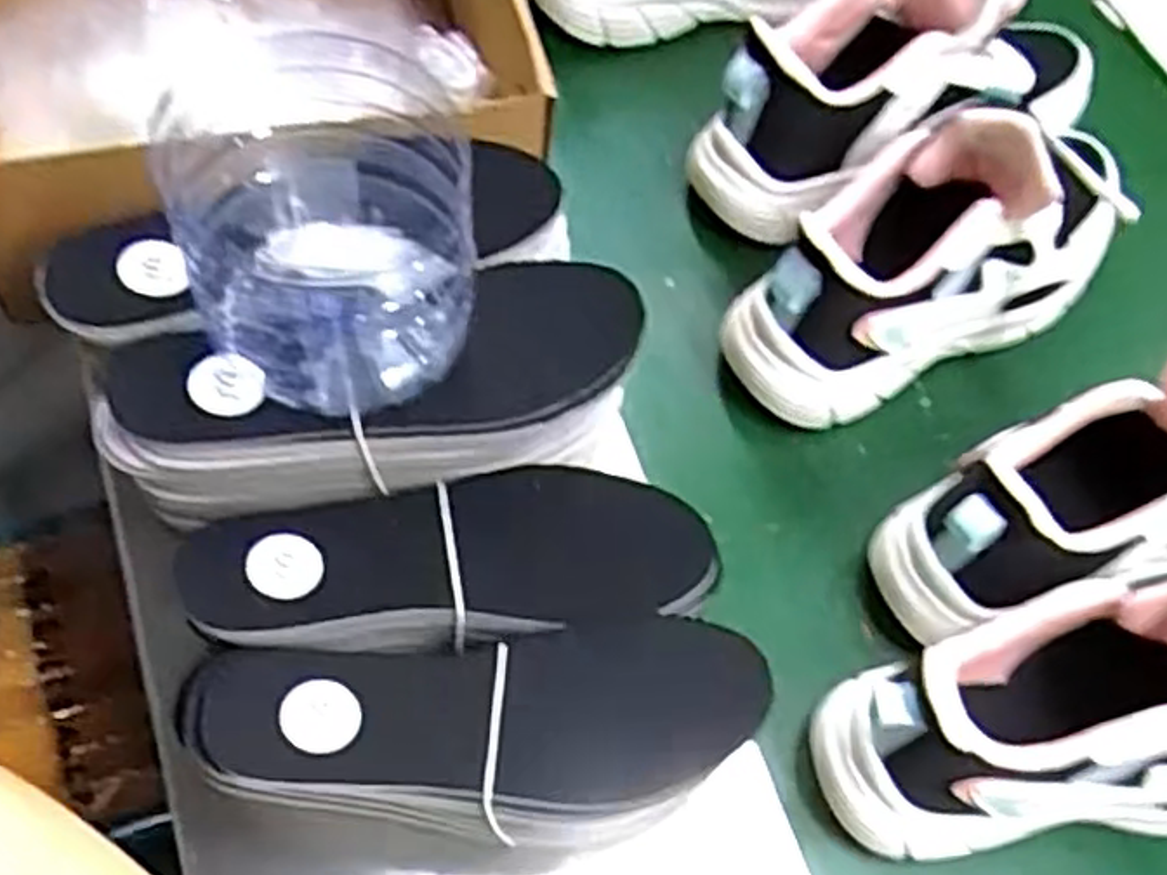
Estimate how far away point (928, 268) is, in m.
0.520
